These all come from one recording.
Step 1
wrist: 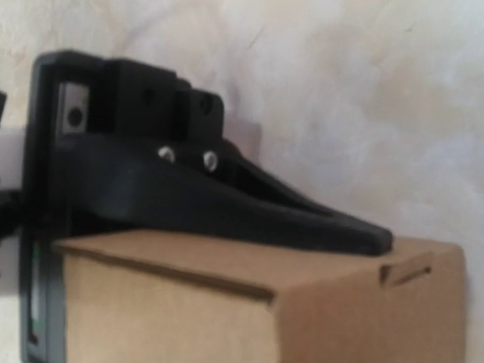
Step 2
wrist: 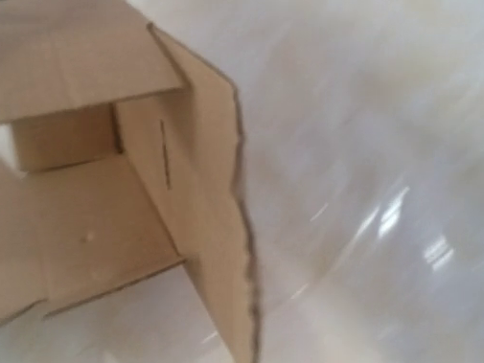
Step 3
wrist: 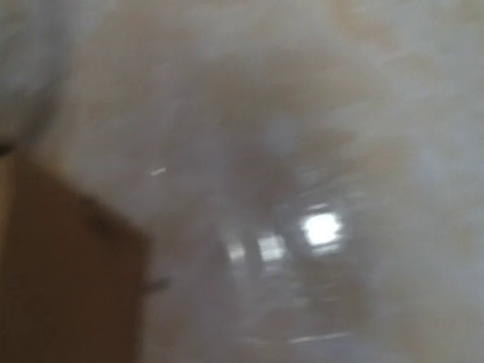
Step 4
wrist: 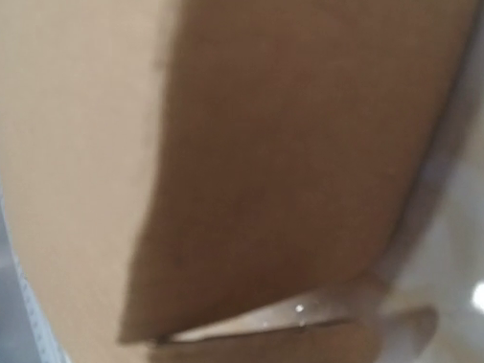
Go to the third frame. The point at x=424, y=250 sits 6 in from the camera.
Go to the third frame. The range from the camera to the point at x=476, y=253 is 6 in.
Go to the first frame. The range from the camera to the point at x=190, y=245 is 4 in.
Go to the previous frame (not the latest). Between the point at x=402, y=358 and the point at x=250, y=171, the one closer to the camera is the point at x=402, y=358.
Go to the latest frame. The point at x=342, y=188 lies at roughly 3 in from the camera.
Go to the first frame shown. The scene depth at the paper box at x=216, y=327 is 3 in.
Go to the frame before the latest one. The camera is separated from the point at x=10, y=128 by 7 in.
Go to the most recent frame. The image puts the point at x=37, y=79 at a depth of 3 in.
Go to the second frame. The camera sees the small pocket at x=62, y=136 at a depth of 12 in.
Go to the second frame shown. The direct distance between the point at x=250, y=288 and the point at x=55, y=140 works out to 6 in.
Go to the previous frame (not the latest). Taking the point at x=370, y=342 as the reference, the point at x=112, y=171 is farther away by 1 in.
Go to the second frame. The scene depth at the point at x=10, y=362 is 10 in.
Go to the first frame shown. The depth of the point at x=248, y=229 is 5 in.
